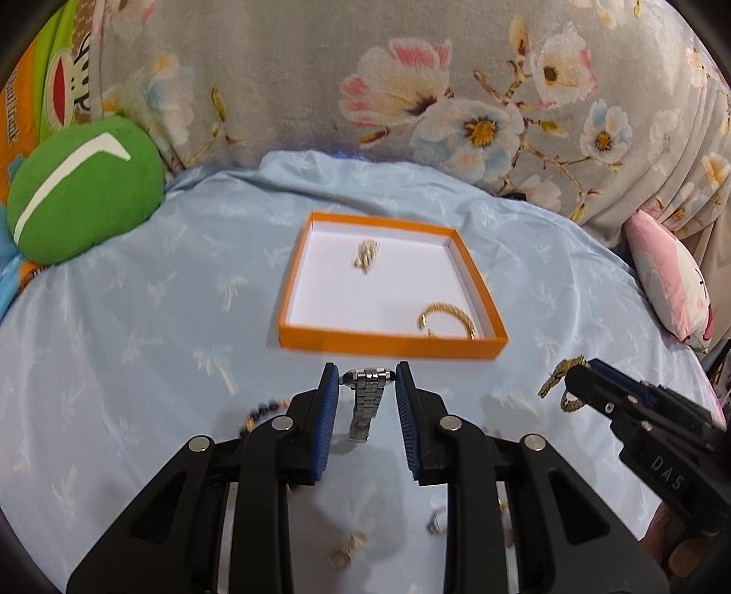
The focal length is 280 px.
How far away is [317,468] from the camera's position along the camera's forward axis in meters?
0.06

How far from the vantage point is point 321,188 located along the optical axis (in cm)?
42.2

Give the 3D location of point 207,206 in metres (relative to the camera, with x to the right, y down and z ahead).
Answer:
(-0.252, -0.144, 0.381)

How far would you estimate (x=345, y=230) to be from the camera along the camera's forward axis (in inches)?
14.92

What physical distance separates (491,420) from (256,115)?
21.53 inches

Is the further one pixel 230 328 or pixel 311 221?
pixel 311 221

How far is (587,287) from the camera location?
0.40 meters

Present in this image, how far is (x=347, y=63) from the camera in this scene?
330 mm

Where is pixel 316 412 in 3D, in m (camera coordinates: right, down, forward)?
(-0.015, 0.036, 0.081)

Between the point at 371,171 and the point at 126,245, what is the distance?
413 mm

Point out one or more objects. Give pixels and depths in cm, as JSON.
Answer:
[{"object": "silver watch", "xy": [368, 376], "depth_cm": 12.1}]

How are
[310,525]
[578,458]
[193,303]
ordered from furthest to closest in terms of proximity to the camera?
[193,303]
[578,458]
[310,525]

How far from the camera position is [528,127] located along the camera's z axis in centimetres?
39.8

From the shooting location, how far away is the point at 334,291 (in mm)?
298

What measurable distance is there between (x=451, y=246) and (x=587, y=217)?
0.45 m

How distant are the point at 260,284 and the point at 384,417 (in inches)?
7.36

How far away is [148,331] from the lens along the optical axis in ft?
0.70

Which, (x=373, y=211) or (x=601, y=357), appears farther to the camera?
(x=373, y=211)
